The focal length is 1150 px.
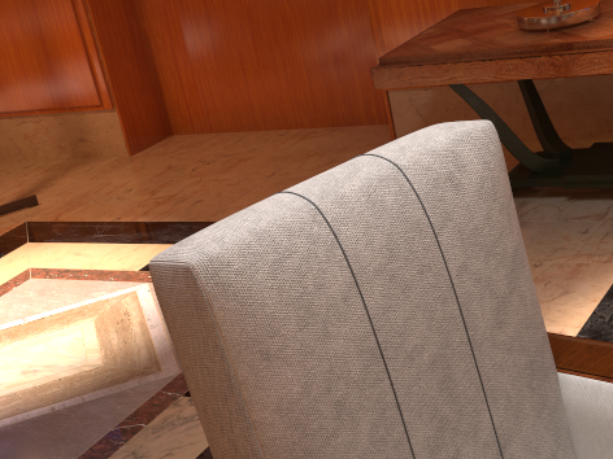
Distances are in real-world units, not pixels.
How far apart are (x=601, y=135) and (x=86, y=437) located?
2.48m

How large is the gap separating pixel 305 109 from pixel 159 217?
115cm

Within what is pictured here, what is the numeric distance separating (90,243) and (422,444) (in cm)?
335

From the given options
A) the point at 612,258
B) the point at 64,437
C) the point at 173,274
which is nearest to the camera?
the point at 173,274

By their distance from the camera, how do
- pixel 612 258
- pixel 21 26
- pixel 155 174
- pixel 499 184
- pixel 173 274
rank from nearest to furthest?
pixel 173 274
pixel 499 184
pixel 612 258
pixel 155 174
pixel 21 26

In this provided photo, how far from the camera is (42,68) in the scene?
19.3 feet

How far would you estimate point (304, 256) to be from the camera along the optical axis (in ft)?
4.57

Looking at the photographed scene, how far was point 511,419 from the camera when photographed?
1.58 meters

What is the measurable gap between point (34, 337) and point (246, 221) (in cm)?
259

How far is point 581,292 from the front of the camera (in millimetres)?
3266

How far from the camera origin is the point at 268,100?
5.71 m

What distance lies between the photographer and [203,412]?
4.62 feet

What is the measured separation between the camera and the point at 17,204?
532cm

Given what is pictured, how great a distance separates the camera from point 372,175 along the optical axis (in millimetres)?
1491

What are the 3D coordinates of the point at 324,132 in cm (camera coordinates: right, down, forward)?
(8, -46, 551)

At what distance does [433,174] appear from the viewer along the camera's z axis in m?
1.53

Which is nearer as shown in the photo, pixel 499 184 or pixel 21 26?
pixel 499 184

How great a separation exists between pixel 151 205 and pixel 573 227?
77.8 inches

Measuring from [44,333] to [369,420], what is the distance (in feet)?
8.49

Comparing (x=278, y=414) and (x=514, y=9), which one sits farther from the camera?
(x=514, y=9)

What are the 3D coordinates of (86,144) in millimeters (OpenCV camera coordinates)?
(-1139, -438, 5998)

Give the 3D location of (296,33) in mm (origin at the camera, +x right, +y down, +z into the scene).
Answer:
(-45, -925, 5469)

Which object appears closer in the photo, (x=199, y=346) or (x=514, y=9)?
(x=199, y=346)
